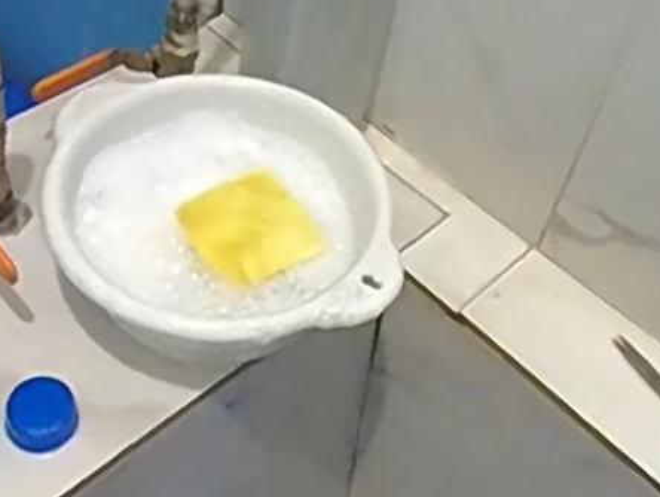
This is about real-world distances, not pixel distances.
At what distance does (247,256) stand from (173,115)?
11.7 centimetres

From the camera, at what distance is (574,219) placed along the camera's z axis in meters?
0.669

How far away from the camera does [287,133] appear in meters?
0.675

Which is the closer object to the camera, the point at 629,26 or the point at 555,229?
the point at 629,26

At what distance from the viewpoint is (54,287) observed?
0.637 m

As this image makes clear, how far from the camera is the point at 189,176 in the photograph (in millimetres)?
655

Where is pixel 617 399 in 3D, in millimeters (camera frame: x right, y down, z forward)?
(177, 92, 643)

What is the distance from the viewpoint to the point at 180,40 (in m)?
0.672

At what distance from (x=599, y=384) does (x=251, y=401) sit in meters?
0.219

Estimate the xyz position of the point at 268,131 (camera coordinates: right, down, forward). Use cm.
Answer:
(-4.2, -7.9, 67.2)

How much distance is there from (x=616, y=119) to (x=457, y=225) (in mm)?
148

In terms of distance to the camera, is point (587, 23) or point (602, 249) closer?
point (587, 23)

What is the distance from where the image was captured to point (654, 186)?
2.008ft

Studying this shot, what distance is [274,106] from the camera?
26.45 inches

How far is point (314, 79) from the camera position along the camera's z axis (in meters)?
0.694

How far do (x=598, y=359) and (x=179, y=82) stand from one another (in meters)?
0.326

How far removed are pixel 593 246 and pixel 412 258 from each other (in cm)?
11.8

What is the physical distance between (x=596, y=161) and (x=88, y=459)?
1.153 ft

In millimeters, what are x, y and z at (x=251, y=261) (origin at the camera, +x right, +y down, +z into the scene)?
(-48, 8, 615)

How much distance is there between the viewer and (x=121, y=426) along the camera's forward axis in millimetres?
586
